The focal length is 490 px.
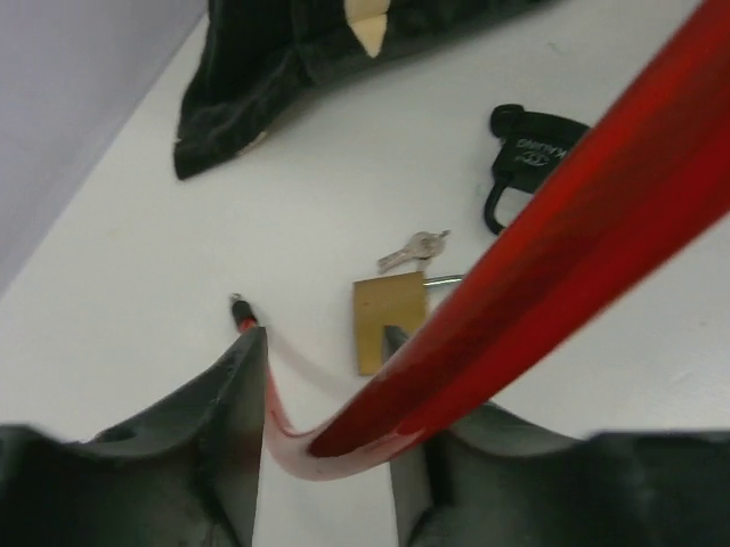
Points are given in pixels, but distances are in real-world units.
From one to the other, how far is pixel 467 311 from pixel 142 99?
57.8cm

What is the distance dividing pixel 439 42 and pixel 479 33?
0.141 feet

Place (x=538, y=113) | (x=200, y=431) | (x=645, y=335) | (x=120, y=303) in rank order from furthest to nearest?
1. (x=120, y=303)
2. (x=538, y=113)
3. (x=645, y=335)
4. (x=200, y=431)

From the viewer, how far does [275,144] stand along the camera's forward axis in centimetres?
44.4

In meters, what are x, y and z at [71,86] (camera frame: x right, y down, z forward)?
(-0.308, -0.197, 0.494)

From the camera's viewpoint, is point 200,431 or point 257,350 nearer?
point 200,431

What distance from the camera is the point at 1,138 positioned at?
0.46m

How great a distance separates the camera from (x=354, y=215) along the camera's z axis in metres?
0.39

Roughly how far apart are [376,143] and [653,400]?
0.27 m

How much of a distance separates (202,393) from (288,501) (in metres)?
0.26

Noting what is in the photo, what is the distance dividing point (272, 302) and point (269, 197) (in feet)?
0.32

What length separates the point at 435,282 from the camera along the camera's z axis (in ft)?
1.13

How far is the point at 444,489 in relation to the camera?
6.5 centimetres

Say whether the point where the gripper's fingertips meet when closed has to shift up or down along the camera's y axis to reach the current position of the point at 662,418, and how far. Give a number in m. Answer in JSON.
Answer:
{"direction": "down", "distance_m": 0.060}

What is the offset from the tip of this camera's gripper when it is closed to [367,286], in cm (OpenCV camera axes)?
(1.3, -1.0, 19.5)

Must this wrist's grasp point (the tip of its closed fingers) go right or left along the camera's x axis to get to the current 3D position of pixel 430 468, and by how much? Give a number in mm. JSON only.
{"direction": "right", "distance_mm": 22}

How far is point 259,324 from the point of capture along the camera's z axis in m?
0.38

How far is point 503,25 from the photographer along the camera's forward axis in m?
0.42

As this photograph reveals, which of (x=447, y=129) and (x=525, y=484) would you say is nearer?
(x=525, y=484)

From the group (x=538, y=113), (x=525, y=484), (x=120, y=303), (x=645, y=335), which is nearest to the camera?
(x=525, y=484)

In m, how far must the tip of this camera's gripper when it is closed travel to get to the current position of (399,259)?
0.22

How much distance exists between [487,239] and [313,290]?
13.1cm

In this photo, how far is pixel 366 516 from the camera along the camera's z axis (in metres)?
0.30

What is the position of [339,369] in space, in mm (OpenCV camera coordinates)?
(-19, 67, 341)

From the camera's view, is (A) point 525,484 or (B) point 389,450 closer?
(A) point 525,484

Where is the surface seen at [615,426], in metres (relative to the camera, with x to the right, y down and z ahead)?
(0.139, 0.085, 0.282)

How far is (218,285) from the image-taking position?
0.40 m
